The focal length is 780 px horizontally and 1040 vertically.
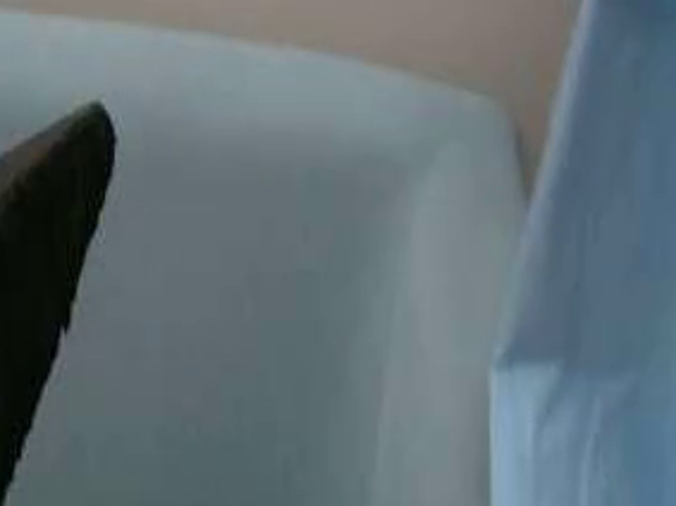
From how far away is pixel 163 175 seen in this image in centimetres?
63.5

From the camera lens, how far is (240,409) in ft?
2.245

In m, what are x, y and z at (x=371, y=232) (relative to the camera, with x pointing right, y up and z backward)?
(0.028, 0.014, -0.634)

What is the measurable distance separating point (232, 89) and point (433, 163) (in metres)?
0.173

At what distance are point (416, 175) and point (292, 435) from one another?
0.670ft

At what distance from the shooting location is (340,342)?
0.660 m

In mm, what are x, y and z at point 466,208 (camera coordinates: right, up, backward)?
(98, 26, -586)

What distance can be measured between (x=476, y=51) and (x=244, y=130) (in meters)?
0.248

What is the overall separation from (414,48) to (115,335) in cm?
33.5

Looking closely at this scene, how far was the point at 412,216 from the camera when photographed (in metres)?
0.618

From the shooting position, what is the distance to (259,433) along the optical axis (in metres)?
0.689

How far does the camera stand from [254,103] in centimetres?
63.8

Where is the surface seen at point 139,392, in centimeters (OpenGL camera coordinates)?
(-16.9, -8.7, -68.3)

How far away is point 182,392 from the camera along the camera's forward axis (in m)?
0.682

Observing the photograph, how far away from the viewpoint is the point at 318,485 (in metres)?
0.698

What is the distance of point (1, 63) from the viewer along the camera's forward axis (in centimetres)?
63.9

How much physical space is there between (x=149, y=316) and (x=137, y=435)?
8.6 centimetres
